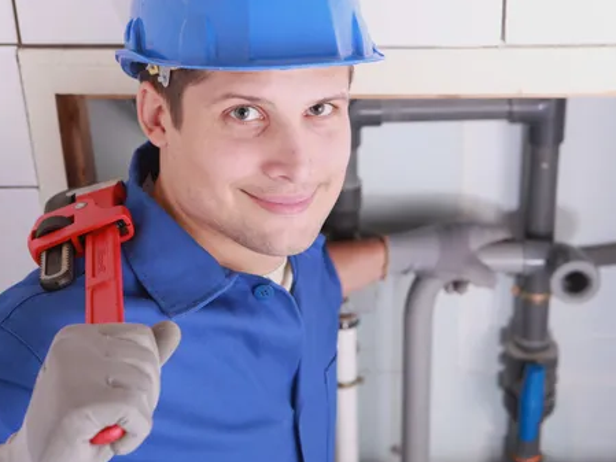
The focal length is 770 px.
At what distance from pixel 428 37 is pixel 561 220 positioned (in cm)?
54

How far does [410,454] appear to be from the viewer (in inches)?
58.2

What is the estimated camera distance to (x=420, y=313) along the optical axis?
1.37m

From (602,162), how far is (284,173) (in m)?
0.78

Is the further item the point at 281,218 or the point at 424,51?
the point at 424,51

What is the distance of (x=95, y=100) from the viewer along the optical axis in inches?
50.5

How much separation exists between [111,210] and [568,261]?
773 millimetres

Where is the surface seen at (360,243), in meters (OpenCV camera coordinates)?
(0.09, 0.02, 1.27)

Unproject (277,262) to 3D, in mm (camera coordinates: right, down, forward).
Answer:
(-37, 39, 949)

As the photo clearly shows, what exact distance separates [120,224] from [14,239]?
378 mm

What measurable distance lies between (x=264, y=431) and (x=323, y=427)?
153mm

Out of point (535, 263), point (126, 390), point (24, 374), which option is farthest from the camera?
point (535, 263)

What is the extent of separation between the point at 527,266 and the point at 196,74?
0.73 meters

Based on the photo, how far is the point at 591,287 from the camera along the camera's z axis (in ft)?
4.21

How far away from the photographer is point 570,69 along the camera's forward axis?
0.99 metres

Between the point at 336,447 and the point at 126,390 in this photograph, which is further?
the point at 336,447

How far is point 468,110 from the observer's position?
1.24 meters

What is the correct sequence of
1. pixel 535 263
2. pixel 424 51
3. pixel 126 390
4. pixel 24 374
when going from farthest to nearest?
pixel 535 263 > pixel 424 51 > pixel 24 374 > pixel 126 390

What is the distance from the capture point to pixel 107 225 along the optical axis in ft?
2.73

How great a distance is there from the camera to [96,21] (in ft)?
3.33

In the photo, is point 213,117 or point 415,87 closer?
point 213,117

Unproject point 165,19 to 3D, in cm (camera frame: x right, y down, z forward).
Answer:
(-14, -21, 77)

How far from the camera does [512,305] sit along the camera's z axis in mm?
1456
